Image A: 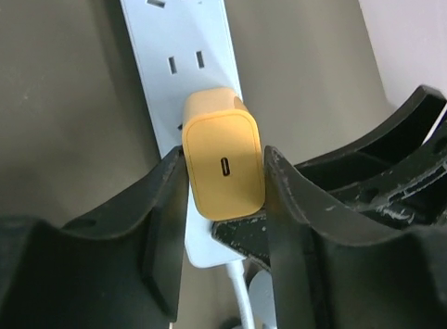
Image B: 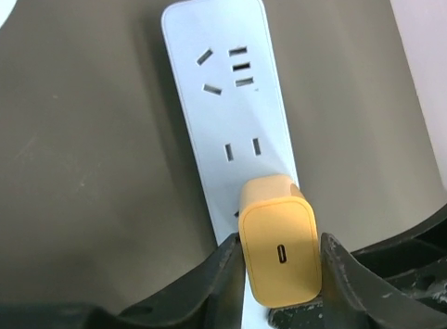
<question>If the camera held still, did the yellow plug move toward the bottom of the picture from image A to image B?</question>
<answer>yes</answer>
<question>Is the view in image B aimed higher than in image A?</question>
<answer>yes</answer>
